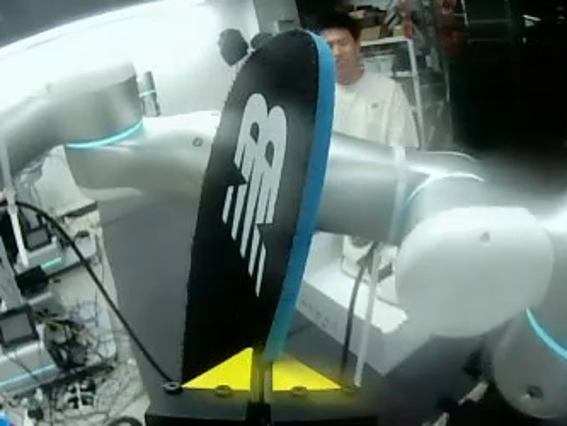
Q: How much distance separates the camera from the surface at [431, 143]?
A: The range from the camera to the surface at [431, 143] is 341 centimeters.
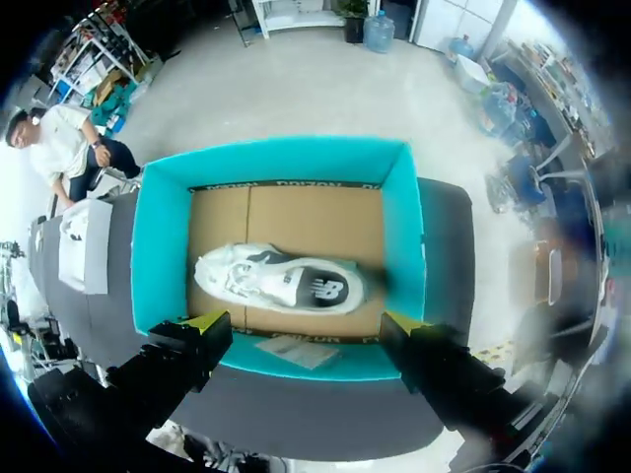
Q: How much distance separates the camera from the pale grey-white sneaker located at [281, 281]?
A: The range from the camera to the pale grey-white sneaker located at [281, 281] is 27 centimeters.
